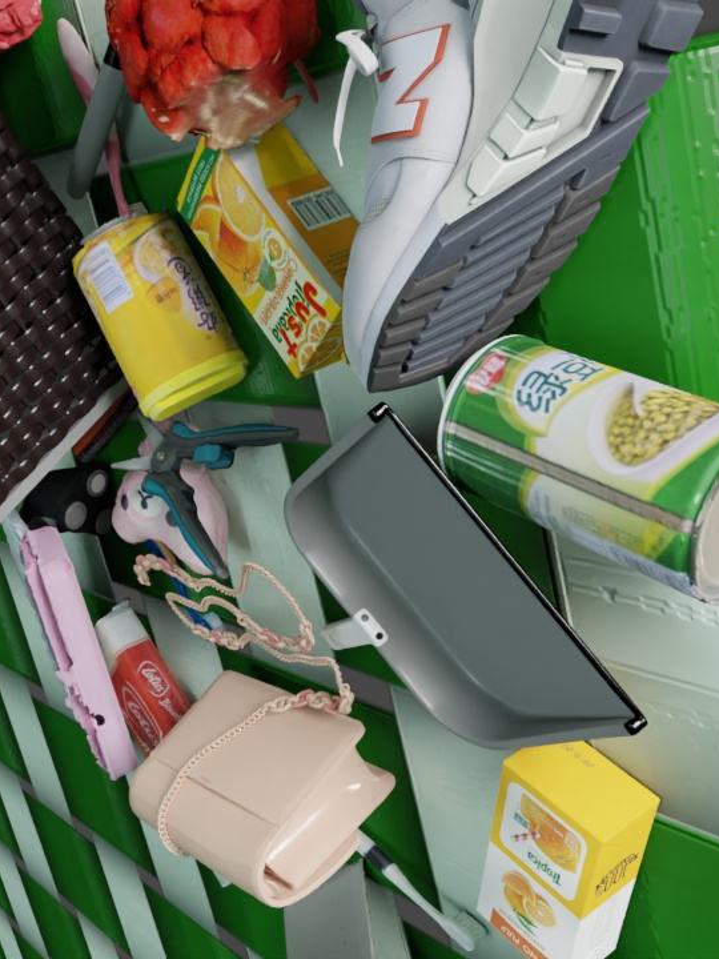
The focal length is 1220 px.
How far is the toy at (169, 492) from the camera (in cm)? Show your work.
Edges: (143, 419), (226, 578)
Physical size parallel to the image plane ≈ 11.5 cm
Size in the image = √((226 - 143)² + (578 - 419)²) = 179 px
Distance = focal length × physical size / size in the image = 1220 × 11.5 / 179 = 78.4 cm
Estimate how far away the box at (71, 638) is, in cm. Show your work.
Edges: (34, 528), (117, 778)
Physical size parallel to the image plane ≈ 20.2 cm
Size in the image = √((117 - 34)² + (778 - 528)²) = 263 px
Distance = focal length × physical size / size in the image = 1220 × 20.2 / 263 = 93.7 cm
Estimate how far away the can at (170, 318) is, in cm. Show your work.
Edges: (112, 220), (201, 401)
Physical size parallel to the image plane ≈ 11.5 cm
Size in the image = √((201 - 112)² + (401 - 220)²) = 202 px
Distance = focal length × physical size / size in the image = 1220 × 11.5 / 202 = 69.5 cm
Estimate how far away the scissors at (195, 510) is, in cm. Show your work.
Edges: (275, 424), (200, 575)
Physical size parallel to the image plane ≈ 10.0 cm
Size in the image = √((275 - 200)² + (575 - 424)²) = 169 px
Distance = focal length × physical size / size in the image = 1220 × 10.0 / 169 = 72.2 cm
